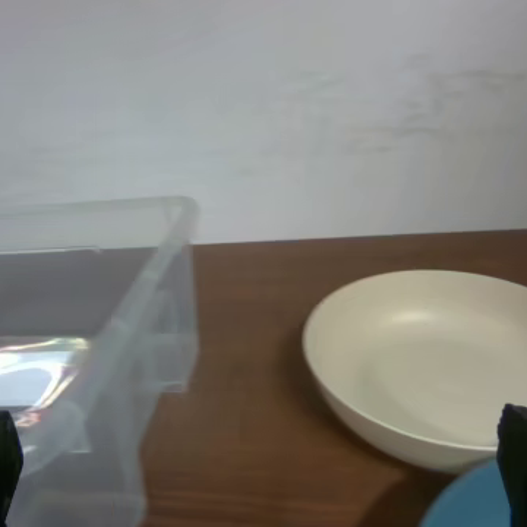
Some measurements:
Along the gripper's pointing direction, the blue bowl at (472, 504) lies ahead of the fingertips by 9.0 cm.
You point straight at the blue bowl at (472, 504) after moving 10.9 cm right and 13.3 cm down.
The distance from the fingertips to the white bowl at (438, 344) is 34.7 cm.
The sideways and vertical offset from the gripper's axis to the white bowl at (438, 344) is 15.9 cm right and 15.9 cm down.
